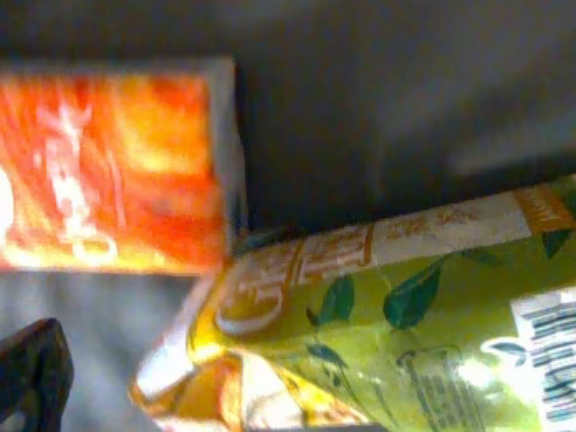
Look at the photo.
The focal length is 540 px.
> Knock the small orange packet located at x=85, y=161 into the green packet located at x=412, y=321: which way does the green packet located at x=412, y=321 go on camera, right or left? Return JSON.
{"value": "right"}
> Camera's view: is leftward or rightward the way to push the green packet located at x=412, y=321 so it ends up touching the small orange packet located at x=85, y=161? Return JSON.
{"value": "leftward"}
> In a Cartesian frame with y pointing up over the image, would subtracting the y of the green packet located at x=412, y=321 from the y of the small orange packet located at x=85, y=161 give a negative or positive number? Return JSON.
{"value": "positive"}
